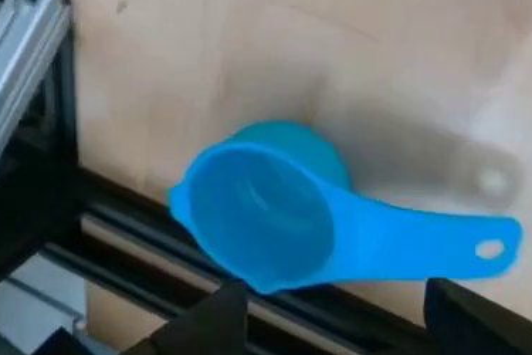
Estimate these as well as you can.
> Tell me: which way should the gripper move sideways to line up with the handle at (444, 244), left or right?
right
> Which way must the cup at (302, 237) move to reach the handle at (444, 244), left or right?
right
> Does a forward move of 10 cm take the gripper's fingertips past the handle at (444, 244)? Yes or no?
yes
